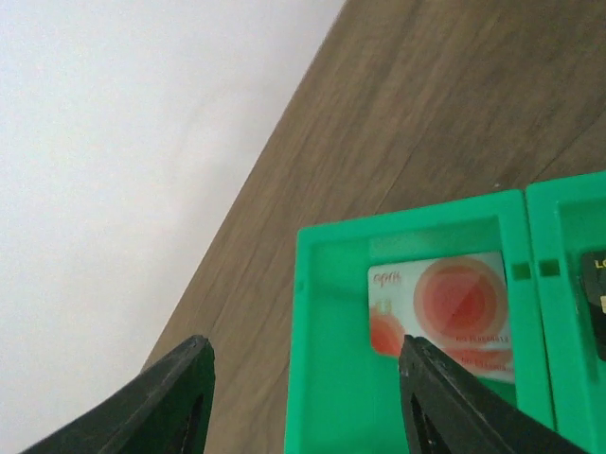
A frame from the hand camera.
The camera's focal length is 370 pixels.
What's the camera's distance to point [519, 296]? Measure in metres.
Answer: About 0.141 m
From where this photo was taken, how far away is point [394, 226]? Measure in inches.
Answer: About 7.3 in
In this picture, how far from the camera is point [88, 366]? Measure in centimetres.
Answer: About 39.4 cm
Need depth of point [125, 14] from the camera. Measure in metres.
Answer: About 0.280 m
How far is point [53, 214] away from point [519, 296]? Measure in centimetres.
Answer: About 34.0 cm
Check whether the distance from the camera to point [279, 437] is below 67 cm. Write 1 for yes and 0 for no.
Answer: 1
